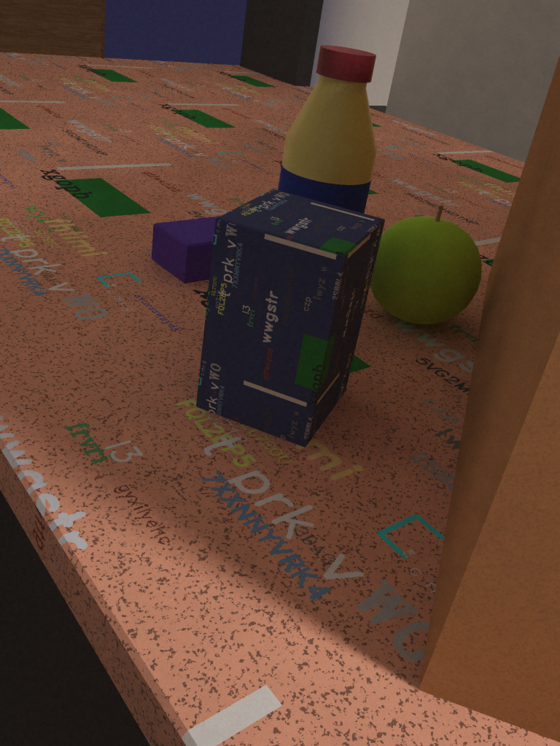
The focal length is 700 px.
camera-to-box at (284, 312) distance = 0.303 metres
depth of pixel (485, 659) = 0.212 metres
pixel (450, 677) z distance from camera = 0.220 metres
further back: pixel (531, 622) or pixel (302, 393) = pixel (302, 393)
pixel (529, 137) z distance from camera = 4.416 metres
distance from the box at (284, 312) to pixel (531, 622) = 0.157 metres
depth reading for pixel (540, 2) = 4.206 metres
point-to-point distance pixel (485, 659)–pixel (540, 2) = 4.845 metres
